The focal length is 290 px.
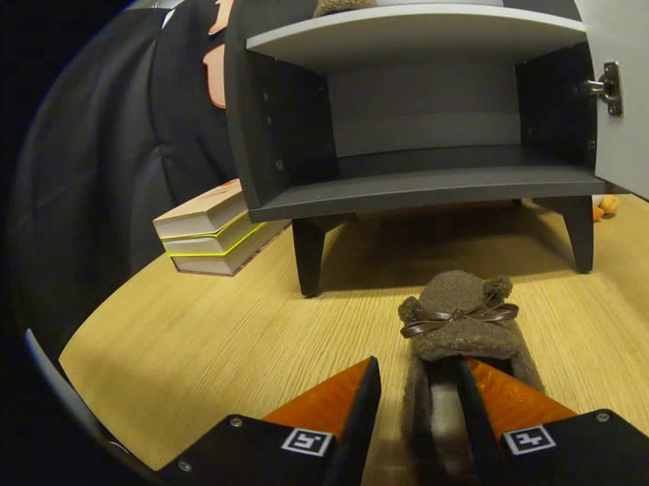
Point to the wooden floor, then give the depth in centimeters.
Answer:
(198, 357), 27.6 centimeters

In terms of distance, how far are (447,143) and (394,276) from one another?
27.8 centimetres

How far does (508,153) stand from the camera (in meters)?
0.295

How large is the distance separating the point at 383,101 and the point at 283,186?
0.256 meters

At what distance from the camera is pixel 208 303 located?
370mm

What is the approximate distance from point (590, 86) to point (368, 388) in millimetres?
302

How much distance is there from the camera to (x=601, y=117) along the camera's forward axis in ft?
0.427

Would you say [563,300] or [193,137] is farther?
[193,137]

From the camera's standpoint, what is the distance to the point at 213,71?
2.189 feet

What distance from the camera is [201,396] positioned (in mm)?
223

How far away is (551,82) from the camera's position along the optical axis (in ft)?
0.701

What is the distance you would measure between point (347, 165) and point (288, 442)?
1.220 ft

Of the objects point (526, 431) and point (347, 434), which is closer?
point (526, 431)

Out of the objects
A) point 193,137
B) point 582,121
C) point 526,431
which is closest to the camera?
point 526,431

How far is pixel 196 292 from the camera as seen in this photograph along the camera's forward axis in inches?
16.11

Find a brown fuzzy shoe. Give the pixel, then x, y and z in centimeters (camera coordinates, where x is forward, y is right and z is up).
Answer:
(461, 332), at (13.7, 7.2, -5.8)

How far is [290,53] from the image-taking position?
0.248 metres

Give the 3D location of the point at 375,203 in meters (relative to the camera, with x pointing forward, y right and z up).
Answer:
(0.228, 0.041, 0.037)

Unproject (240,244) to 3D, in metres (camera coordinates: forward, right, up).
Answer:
(0.435, -0.133, -0.002)
